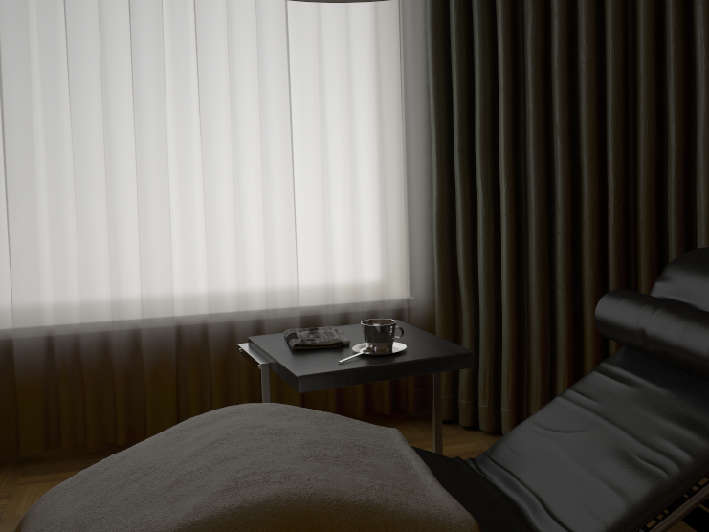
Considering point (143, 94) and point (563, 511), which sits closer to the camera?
point (563, 511)

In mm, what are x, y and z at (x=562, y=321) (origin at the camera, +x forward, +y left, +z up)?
(2954, -730, -196)

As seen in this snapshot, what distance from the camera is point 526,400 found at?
122 inches

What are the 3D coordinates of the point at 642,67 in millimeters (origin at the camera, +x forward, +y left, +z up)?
(2735, -957, 659)

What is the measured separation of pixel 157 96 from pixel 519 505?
1956 mm

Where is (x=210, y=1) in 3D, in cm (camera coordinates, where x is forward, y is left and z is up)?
(302, 52, 95)

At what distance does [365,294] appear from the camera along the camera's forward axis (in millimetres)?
3283

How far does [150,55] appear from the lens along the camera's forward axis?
300 cm

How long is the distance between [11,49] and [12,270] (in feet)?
2.48

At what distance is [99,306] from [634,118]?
2000 millimetres

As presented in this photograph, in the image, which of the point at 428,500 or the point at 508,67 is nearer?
the point at 428,500

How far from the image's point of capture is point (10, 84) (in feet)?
9.53

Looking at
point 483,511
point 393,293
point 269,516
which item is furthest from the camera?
point 393,293

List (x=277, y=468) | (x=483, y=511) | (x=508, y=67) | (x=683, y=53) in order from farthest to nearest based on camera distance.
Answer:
(x=508, y=67) → (x=683, y=53) → (x=483, y=511) → (x=277, y=468)

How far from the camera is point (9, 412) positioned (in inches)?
121

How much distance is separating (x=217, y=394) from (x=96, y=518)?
5.33ft

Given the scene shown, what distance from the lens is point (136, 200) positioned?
307cm

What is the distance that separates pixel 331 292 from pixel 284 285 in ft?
0.59

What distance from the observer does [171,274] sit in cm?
311

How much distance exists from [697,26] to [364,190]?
132 centimetres

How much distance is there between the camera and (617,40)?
9.02ft

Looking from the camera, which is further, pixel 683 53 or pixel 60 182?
pixel 60 182

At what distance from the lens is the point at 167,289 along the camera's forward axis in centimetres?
310
